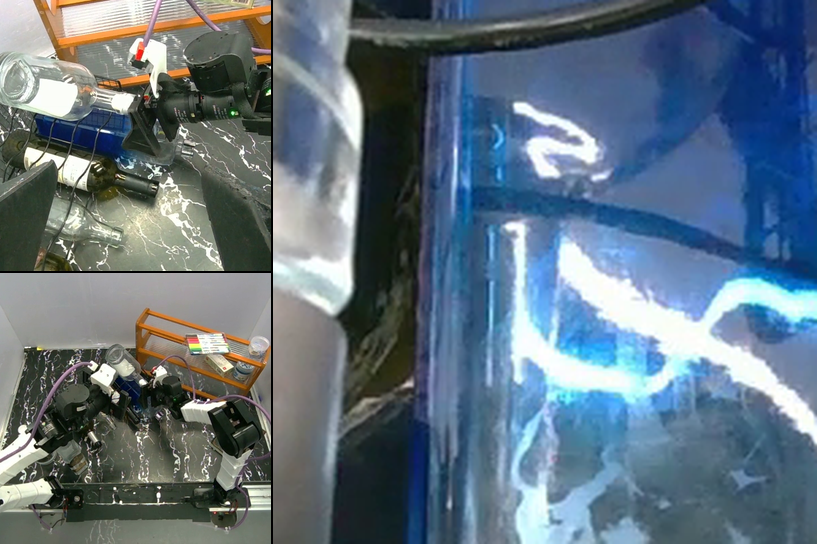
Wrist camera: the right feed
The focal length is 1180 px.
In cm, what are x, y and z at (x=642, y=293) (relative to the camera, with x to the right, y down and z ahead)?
(1.3, 0.3, 14.8)

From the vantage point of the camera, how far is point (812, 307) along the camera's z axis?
15.1cm

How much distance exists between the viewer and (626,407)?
0.477 ft

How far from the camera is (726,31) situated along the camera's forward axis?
0.163 m

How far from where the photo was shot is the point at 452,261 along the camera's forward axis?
0.145m

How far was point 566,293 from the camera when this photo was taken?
14.7 cm

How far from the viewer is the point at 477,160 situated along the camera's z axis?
0.148 meters

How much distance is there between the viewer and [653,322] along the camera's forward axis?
0.148 metres

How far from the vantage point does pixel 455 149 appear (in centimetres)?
14.8

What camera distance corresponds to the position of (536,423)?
0.470ft

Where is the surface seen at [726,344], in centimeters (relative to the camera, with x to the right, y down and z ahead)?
(2.3, 0.9, 14.8)
